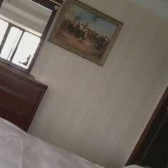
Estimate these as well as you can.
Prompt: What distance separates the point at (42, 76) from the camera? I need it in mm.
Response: 3610 mm

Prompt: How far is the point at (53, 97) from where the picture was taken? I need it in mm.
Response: 3665 mm

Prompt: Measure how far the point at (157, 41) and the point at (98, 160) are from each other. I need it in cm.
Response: 178.8 cm

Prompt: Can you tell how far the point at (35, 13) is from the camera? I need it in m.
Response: 3.474 m

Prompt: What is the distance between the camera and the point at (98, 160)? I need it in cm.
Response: 388.8 cm

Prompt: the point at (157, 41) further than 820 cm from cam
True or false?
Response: false

